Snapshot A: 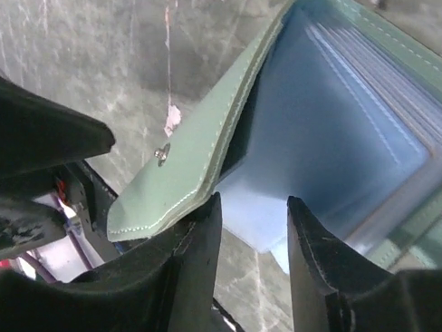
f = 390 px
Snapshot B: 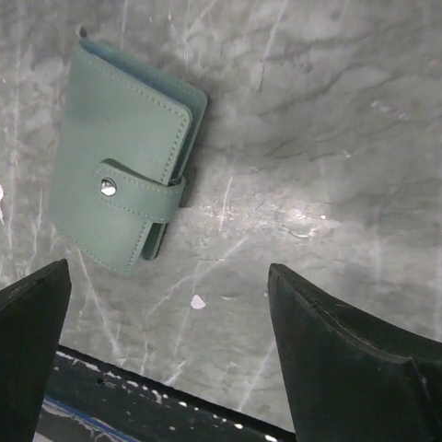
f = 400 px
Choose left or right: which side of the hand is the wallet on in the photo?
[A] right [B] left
B
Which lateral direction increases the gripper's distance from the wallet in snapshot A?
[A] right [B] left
B
